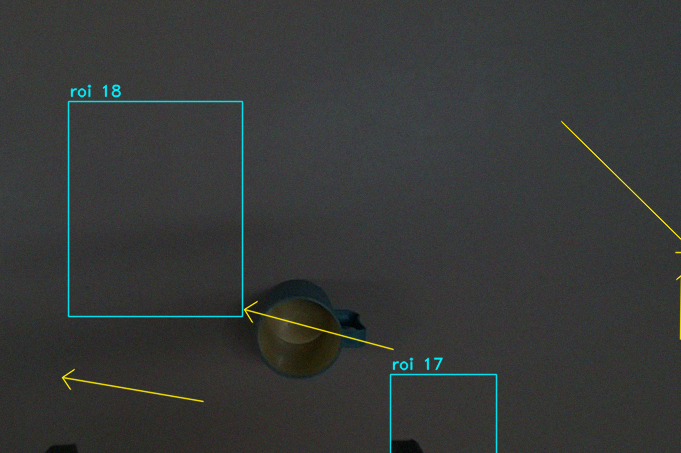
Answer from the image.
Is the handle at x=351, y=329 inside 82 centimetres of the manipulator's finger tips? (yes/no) yes
